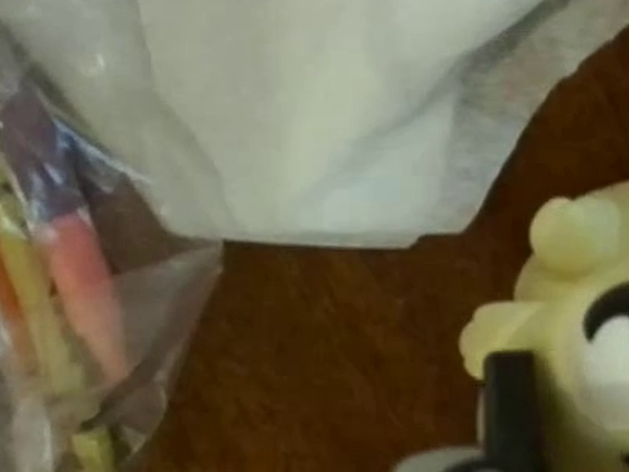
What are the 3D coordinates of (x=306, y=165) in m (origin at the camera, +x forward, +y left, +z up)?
(0.212, 0.001, 0.013)

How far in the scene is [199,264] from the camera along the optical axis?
0.215 m

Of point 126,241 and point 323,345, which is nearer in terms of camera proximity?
point 126,241

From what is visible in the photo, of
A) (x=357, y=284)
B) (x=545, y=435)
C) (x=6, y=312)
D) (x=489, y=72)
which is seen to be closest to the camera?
(x=545, y=435)

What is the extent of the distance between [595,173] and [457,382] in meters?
0.055

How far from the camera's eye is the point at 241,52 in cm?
21.6

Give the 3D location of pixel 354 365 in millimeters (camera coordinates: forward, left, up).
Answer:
(246, -9, -28)

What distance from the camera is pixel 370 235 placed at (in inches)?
8.82

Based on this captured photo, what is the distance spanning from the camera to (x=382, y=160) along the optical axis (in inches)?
8.41

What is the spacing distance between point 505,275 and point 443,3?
6.5 cm

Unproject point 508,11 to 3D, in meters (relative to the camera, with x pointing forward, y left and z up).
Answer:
(0.200, -0.034, 0.040)

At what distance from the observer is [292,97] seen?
0.693 ft

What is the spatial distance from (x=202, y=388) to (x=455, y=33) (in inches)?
3.84

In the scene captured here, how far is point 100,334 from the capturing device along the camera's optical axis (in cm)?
21.5

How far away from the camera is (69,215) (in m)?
0.222

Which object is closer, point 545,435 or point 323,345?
point 545,435

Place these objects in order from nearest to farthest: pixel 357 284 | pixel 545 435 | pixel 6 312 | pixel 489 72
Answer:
pixel 545 435 < pixel 6 312 < pixel 489 72 < pixel 357 284

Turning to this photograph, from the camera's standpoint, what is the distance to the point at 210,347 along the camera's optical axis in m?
0.246

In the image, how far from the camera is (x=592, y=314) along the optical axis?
16.0 centimetres

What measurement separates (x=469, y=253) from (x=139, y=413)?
76mm

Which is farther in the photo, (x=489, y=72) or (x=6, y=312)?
(x=489, y=72)

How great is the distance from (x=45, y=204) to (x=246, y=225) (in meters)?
0.040

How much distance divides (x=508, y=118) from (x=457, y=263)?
3.3 cm
